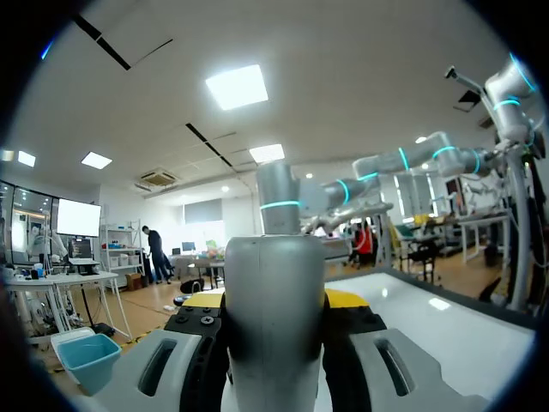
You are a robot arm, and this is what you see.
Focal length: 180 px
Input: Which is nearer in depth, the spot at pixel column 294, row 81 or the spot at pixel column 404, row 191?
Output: The spot at pixel column 294, row 81
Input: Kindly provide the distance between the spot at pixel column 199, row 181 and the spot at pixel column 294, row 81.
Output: About 3.45 meters
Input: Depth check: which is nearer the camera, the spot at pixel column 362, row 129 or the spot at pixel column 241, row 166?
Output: The spot at pixel column 362, row 129
